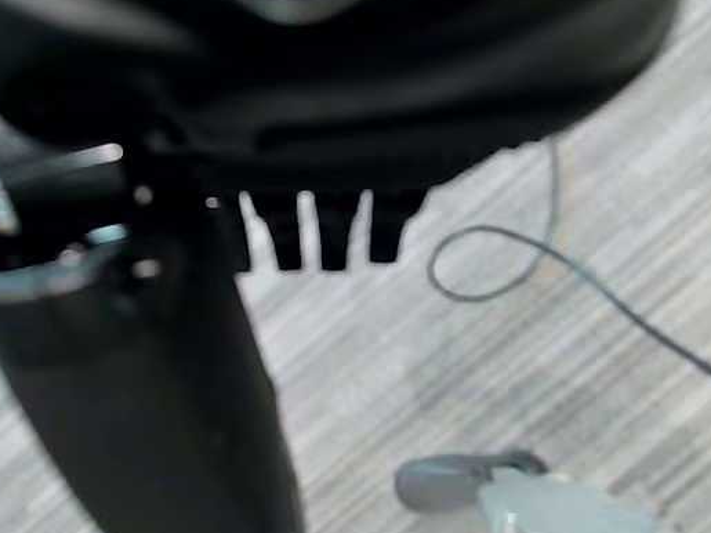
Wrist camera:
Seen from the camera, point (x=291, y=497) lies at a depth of 3 in.
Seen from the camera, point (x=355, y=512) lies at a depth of 24 in.
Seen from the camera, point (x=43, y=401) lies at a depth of 2 in.
